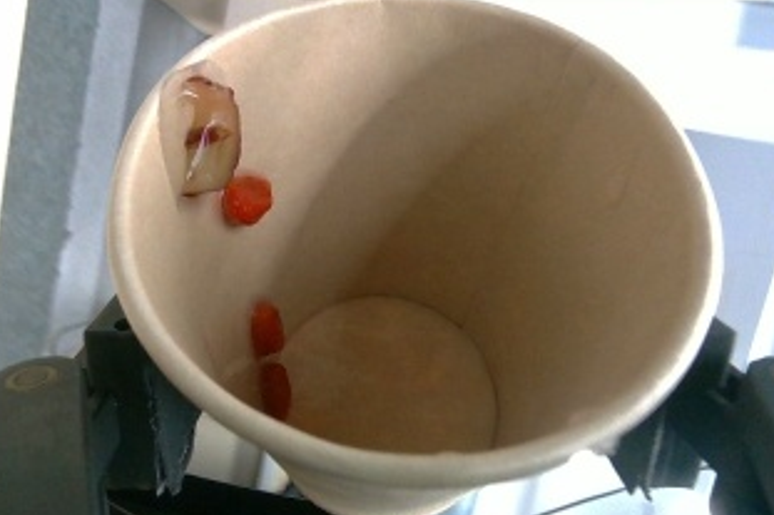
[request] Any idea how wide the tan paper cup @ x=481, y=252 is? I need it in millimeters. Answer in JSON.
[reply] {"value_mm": 73}
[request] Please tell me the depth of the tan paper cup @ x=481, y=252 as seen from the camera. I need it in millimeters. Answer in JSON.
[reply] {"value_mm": 140}
